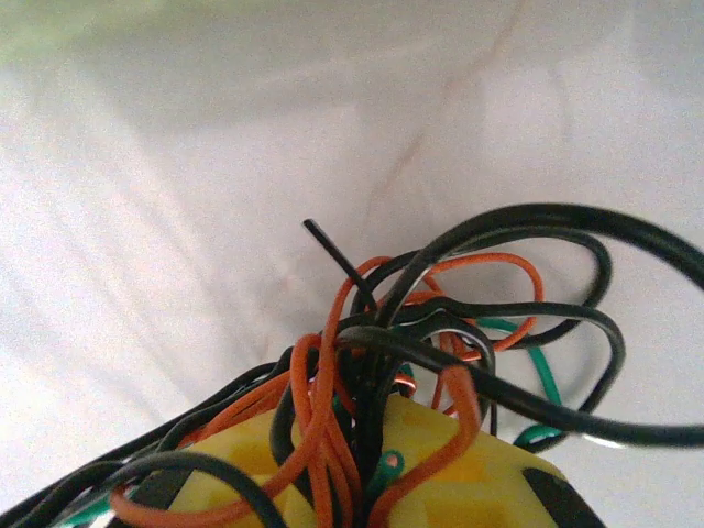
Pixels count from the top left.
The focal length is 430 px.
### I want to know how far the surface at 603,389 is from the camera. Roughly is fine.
10cm

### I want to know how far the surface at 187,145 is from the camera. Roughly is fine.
10cm

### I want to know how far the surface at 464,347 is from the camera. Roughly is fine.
10cm

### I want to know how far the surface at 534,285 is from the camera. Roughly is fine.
10cm

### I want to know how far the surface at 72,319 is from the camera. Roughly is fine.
12cm

